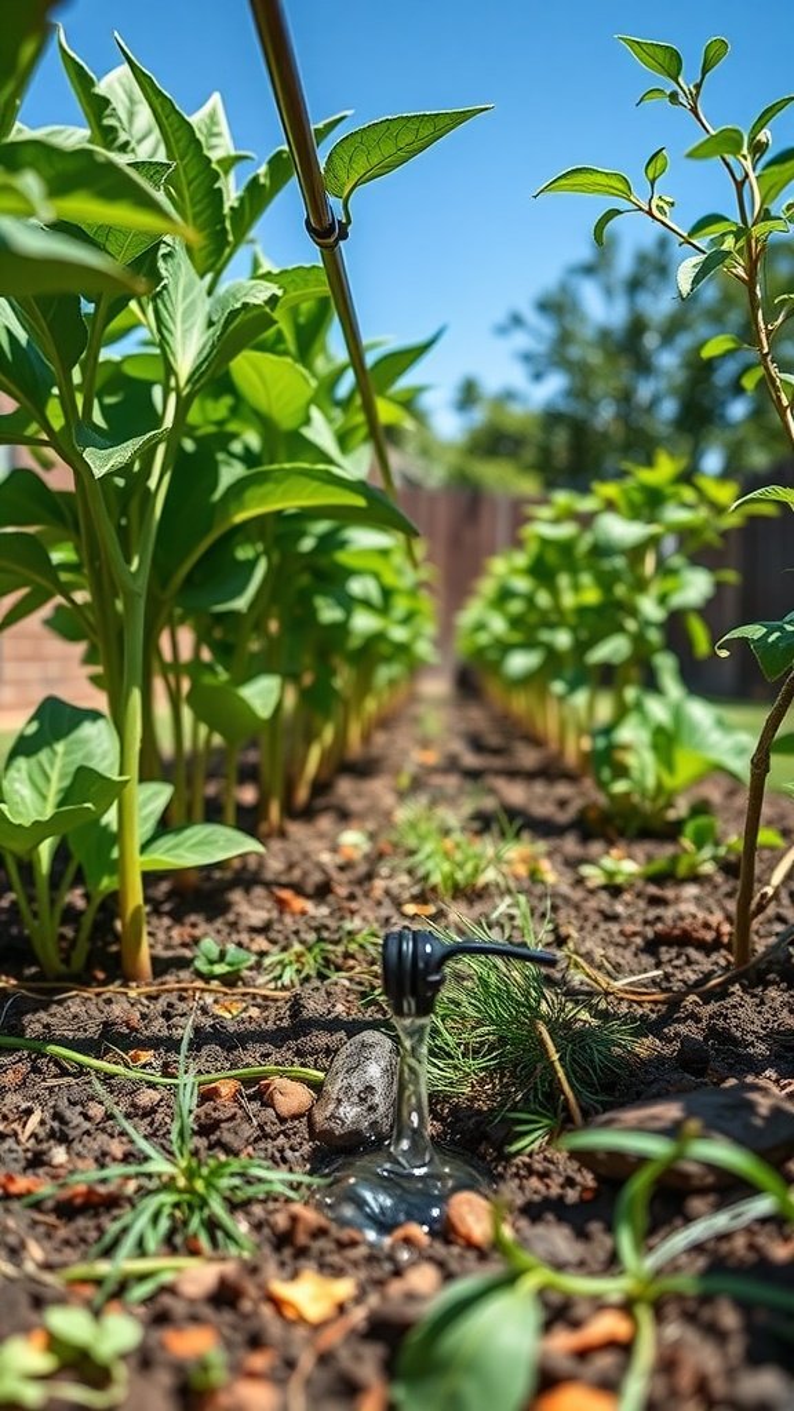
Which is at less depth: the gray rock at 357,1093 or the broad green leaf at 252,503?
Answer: gray rock
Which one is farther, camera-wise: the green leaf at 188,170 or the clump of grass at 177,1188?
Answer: green leaf
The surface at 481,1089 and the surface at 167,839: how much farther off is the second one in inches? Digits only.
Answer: 5.6
